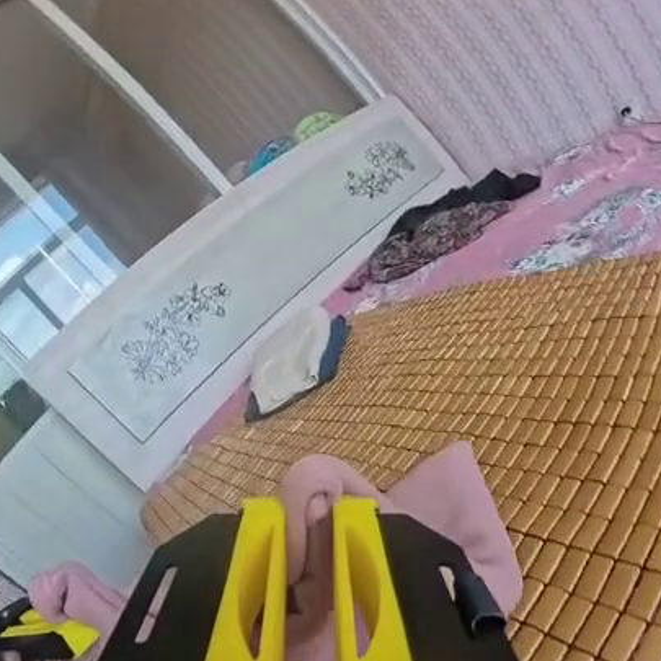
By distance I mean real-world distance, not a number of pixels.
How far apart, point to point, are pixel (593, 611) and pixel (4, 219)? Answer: Approx. 1759 mm.
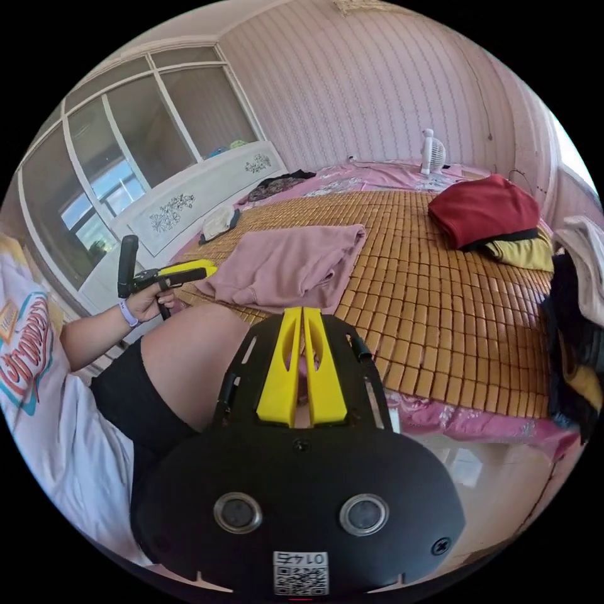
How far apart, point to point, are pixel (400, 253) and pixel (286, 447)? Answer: Approx. 440 mm.
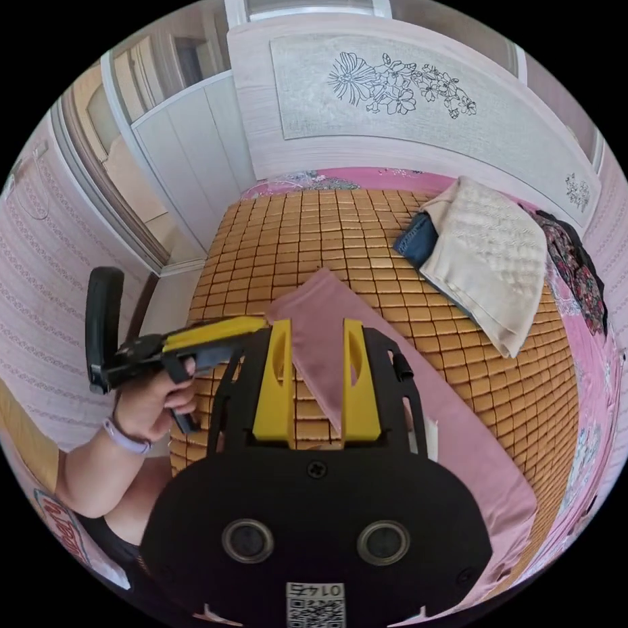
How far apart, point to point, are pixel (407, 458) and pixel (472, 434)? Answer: Approx. 192 mm.
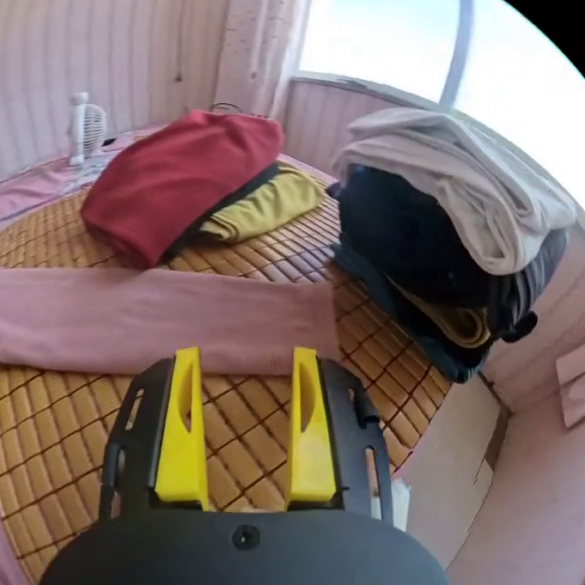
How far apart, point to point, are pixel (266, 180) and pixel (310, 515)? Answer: Approx. 452 mm.
